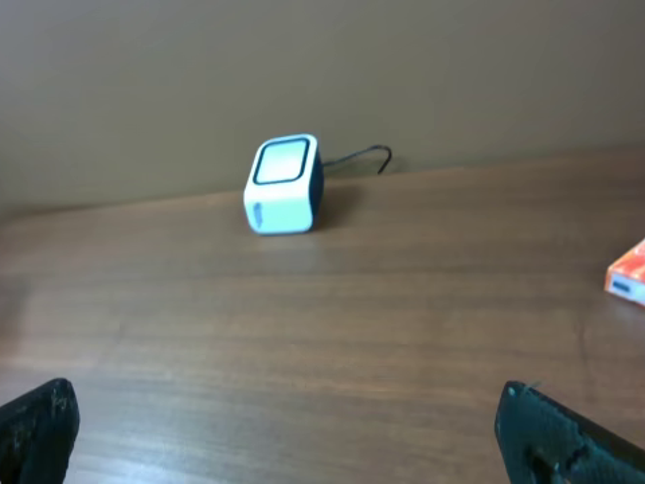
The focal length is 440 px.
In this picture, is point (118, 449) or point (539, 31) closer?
point (118, 449)

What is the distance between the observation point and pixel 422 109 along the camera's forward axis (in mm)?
597

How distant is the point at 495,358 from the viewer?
346 millimetres

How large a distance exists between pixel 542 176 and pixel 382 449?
1.312ft

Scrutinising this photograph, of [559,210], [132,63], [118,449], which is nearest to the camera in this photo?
[118,449]

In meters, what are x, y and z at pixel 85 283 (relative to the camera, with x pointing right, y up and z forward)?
(-0.332, -0.057, 0.583)

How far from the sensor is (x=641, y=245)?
1.231 feet

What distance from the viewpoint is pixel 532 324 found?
0.366 metres

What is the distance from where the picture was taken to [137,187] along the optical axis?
0.782 meters

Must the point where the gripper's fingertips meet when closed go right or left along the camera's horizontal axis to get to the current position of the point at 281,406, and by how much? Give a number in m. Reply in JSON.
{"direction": "left", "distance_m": 0.025}

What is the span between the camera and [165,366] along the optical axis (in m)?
0.412

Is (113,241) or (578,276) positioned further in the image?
(113,241)

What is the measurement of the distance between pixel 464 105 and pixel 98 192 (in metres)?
0.663

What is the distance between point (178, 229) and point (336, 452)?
448 millimetres

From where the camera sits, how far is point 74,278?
59.7 centimetres

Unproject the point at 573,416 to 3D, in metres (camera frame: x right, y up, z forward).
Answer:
(0.043, -0.030, 0.079)

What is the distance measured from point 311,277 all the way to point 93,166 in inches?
21.21

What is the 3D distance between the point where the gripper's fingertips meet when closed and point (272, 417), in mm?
268

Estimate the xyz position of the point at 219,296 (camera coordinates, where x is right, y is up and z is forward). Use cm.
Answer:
(-11.7, -6.2, 48.7)

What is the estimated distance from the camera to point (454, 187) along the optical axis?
1.879ft

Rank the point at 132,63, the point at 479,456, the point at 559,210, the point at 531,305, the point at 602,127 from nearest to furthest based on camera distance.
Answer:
the point at 479,456
the point at 531,305
the point at 559,210
the point at 602,127
the point at 132,63

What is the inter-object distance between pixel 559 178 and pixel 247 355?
41.6cm

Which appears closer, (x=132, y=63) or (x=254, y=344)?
(x=254, y=344)

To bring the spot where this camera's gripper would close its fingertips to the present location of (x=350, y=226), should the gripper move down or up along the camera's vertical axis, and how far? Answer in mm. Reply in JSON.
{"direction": "up", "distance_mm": 54}

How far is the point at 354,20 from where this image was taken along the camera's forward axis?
0.551 m

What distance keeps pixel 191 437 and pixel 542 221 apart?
40.2 centimetres

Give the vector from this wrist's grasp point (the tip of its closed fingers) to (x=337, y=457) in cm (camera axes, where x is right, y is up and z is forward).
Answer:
(1.8, -11.5, 20.8)
